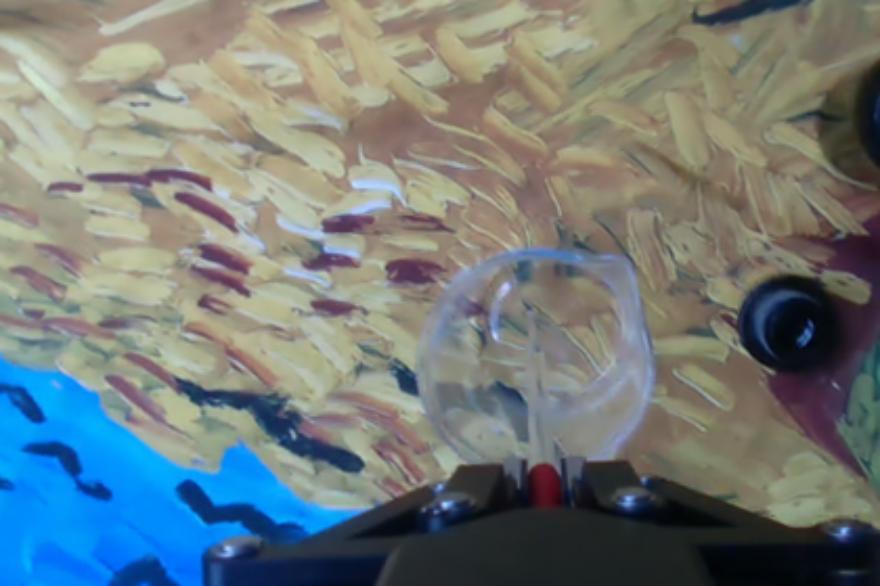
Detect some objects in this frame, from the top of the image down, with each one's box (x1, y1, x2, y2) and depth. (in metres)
- clear plastic cup: [417, 249, 654, 463]; 0.445 m
- black bottle cap: [738, 276, 840, 370]; 0.421 m

